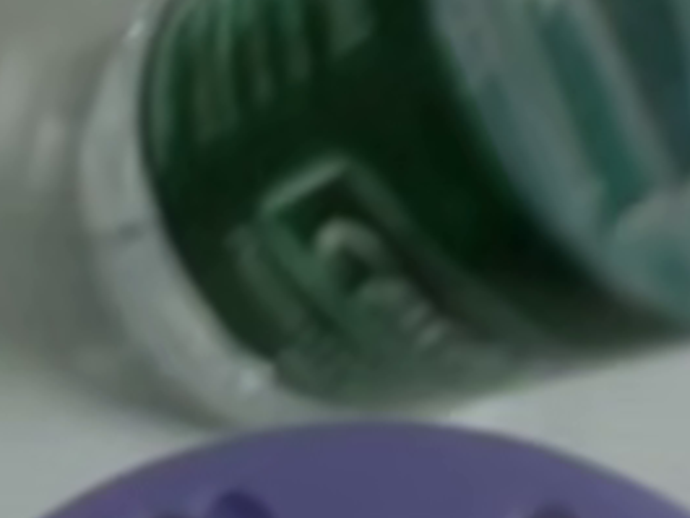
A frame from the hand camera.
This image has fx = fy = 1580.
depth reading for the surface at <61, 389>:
17.6 cm.
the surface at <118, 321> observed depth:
17.9 cm.
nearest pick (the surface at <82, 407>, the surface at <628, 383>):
The surface at <82, 407>.
